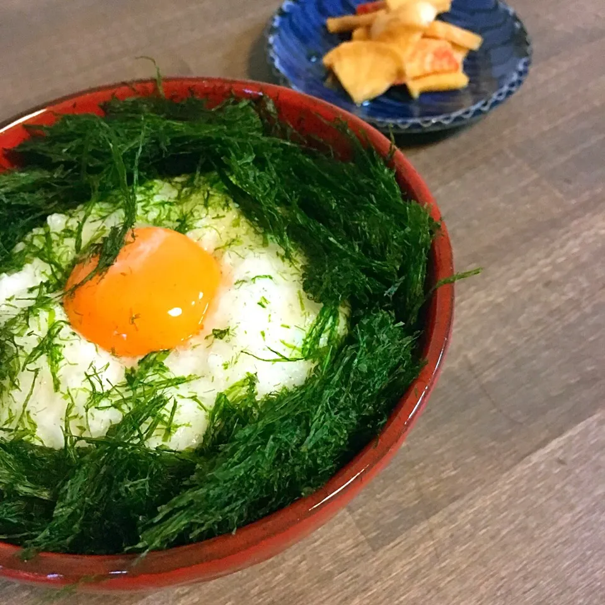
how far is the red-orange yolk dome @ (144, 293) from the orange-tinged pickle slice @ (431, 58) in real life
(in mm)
Somewhere around 145 mm.

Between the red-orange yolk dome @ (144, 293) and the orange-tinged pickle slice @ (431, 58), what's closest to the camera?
The red-orange yolk dome sits closer.

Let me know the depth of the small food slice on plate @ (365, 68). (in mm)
About 328 mm from the camera.

